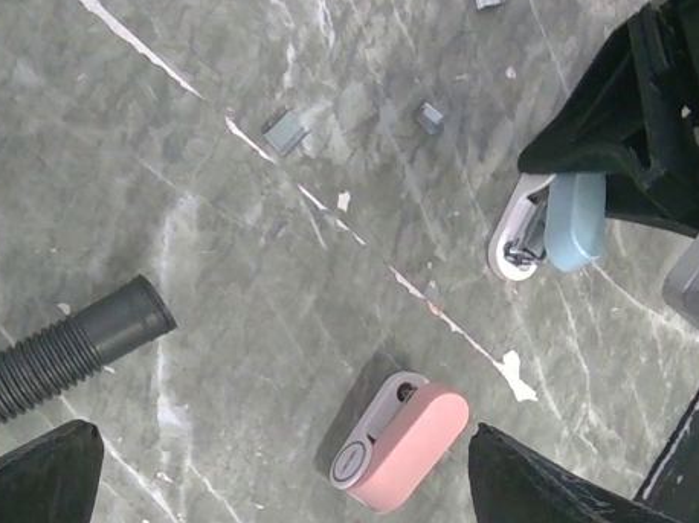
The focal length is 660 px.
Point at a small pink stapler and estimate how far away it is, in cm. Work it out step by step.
Location: (411, 426)
Edges: (358, 499), (439, 384)
Apparent span = sqrt((439 - 358)^2 + (499 - 384)^2) = 141 px
Real span: about 6.1 cm
Distance = focal length * real span / apparent span = 660 * 6.1 / 141 = 28.6 cm
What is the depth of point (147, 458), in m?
0.278
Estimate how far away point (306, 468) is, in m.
0.307
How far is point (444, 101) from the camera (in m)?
0.311
